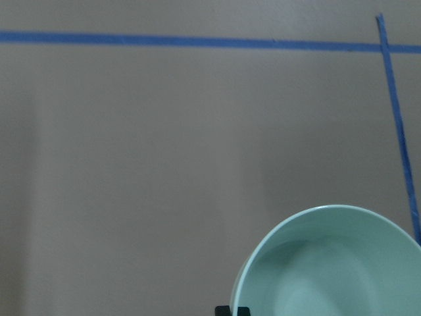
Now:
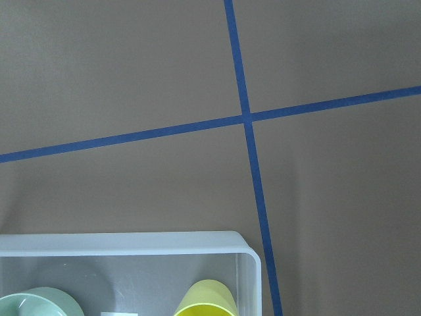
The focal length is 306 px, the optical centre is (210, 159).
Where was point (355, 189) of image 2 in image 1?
[118, 156]
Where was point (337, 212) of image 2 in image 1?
[88, 186]
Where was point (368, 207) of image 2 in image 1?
[134, 182]
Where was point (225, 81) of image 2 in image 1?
out of view
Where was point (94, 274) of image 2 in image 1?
out of view
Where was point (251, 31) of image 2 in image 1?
out of view
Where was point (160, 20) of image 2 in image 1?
out of view
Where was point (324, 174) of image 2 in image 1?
[75, 131]
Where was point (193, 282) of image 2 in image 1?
out of view
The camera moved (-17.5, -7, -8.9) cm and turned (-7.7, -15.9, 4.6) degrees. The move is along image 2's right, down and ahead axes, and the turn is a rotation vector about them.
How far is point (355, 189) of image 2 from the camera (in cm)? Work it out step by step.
Same point in image 1: (118, 156)
Lens distortion: small
With the camera's turn undone = (118, 156) rotated by (7.7, 15.9, -4.6) degrees = (204, 119)
Parallax in x = 204 - 355 = -151 px
Pixels from centre = 204 - 210 = -6 px
Depth = (focal length * move right - pixels from centre * move ahead) / parallax = (306 * (-17.5) - (-6) * (-8.9)) / (-151) = (-5355 - 53.4) / (-151) = -5408.4 / (-151) = 35.8 cm
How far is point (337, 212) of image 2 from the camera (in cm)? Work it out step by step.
Same point in image 1: (88, 186)
Lens distortion: small
With the camera's turn undone = (88, 186) rotated by (7.7, 15.9, -4.6) degrees = (180, 150)
Parallax in x = 180 - 337 = -157 px
Pixels from centre = 180 - 210 = -30 px
Depth = (focal length * move right - pixels from centre * move ahead) / parallax = (306 * (-17.5) - (-30) * (-8.9)) / (-157) = (-5355 - 267) / (-157) = -5622 / (-157) = 35.8 cm
